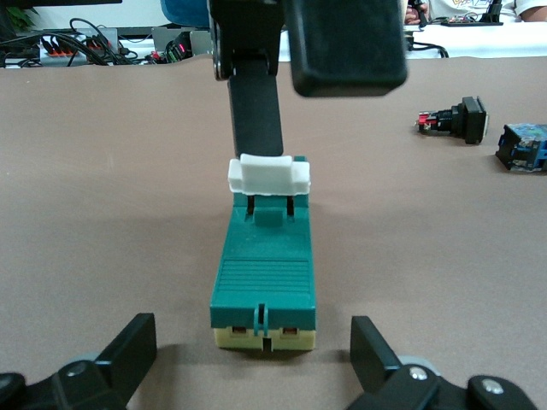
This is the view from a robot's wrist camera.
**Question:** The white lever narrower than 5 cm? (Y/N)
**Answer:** Y

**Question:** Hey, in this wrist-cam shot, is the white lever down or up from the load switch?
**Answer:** up

